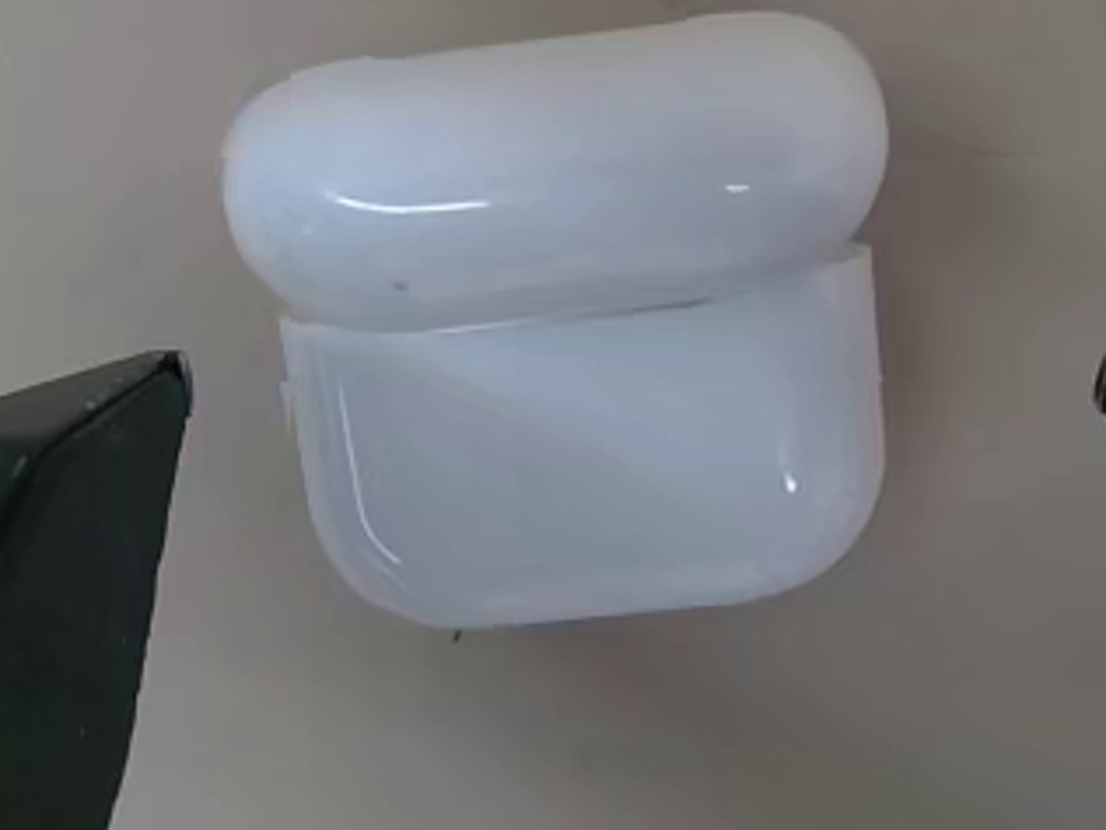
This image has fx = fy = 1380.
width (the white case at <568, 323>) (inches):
2
